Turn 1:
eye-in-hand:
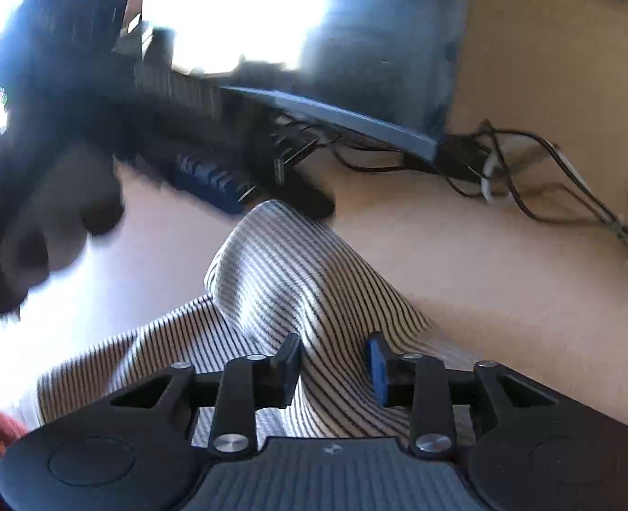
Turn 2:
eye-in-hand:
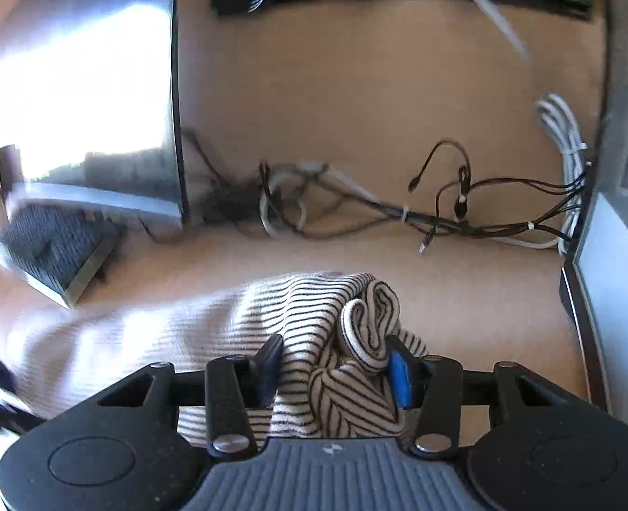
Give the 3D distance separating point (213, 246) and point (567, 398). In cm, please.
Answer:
43.5
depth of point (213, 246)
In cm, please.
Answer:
44.7
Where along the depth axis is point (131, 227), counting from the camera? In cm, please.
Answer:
49.9
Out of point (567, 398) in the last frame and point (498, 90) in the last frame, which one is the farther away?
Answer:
point (498, 90) in the last frame
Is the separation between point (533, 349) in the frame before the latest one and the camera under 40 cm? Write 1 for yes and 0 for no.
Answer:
1
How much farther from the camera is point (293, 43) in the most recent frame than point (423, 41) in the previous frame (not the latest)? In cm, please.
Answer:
17.7
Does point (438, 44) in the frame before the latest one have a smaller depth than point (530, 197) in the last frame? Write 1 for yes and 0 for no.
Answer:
1
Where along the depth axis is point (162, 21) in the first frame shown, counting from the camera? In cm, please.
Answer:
52.9
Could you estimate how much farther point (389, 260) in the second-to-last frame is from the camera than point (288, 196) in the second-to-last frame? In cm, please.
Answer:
15.5
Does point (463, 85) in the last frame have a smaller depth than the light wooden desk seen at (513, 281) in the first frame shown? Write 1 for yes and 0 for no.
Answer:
0
